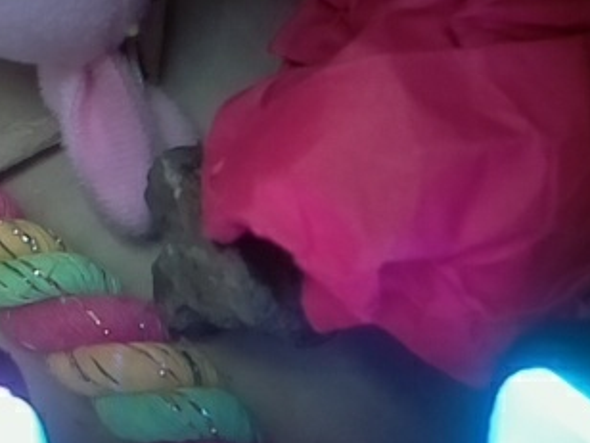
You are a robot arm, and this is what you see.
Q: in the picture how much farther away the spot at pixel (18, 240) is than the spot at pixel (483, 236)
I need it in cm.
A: It's 3.2 centimetres farther away.
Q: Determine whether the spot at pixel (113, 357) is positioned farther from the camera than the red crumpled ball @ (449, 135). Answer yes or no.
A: Yes.
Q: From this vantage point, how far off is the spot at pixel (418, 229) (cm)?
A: Close to 6.5 centimetres.
